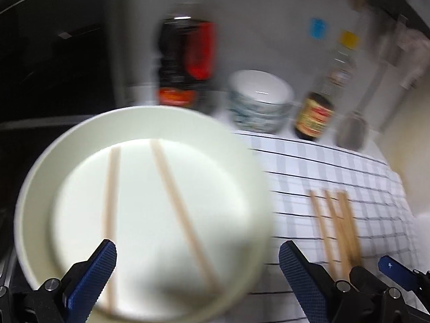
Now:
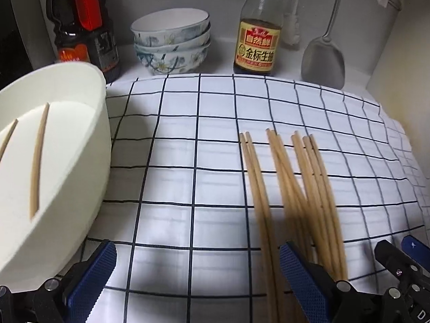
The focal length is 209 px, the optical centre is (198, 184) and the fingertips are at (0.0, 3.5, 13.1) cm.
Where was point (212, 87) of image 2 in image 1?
[288, 150]
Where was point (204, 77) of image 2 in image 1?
[282, 141]
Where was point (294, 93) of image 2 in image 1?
[337, 158]
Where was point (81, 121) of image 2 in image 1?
[200, 166]
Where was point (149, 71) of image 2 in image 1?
[237, 125]
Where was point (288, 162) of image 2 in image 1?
[334, 209]
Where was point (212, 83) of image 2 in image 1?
[288, 146]
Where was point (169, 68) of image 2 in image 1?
[256, 129]
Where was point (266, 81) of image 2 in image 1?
[320, 147]
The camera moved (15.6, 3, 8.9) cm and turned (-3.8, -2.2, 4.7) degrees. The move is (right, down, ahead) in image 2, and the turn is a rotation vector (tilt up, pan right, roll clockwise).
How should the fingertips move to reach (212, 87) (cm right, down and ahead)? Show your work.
In image 1: (288, 150)
Lens distortion: too large to triangulate
Estimated depth ≈ 25.7 cm
Right of the camera ≈ 1.9 cm
Down from the camera ≈ -12.9 cm
Offset = (right, down, depth) - fingertips = (1.9, -12.9, 25.7) - (0.0, 3.5, 13.1) = (1.9, -16.4, 12.6) cm
Between the fingers? no
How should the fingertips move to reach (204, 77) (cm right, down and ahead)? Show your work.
In image 1: (282, 141)
Lens distortion: too large to triangulate
Estimated depth ≈ 26.3 cm
Right of the camera ≈ 0.9 cm
Down from the camera ≈ -14.7 cm
Offset = (right, down, depth) - fingertips = (0.9, -14.7, 26.3) - (0.0, 3.5, 13.1) = (0.9, -18.2, 13.2) cm
Between the fingers? no
